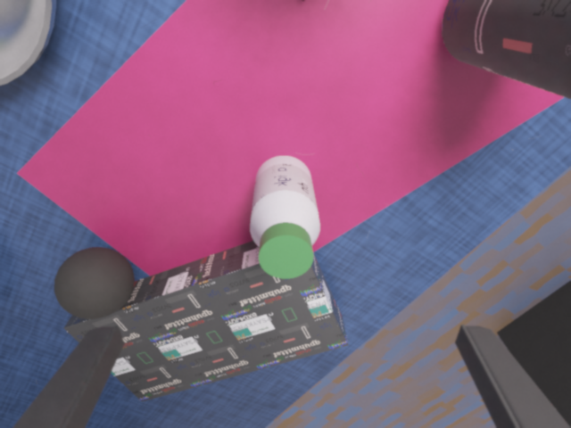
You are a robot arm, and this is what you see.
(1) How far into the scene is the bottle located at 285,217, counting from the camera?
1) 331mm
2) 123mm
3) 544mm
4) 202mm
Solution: 4
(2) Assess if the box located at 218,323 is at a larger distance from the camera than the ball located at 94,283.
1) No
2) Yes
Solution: 2
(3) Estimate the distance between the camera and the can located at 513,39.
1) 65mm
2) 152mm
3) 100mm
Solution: 2
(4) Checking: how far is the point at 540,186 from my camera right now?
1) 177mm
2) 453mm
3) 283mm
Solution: 3
